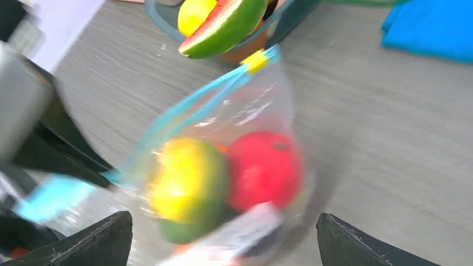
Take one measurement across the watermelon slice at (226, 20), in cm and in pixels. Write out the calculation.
Physical size ≈ 5.1 cm
Edges: (213, 10), (246, 36)
Apparent size = √((246 - 213)² + (36 - 10)²) = 42 px
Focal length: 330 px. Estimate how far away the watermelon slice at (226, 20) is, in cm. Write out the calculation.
Distance from the camera = focal length · physical size / apparent size = 330 · 5.1 / 42 = 40.1 cm
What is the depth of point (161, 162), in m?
0.25
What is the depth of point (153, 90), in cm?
55.5
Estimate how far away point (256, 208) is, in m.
0.28
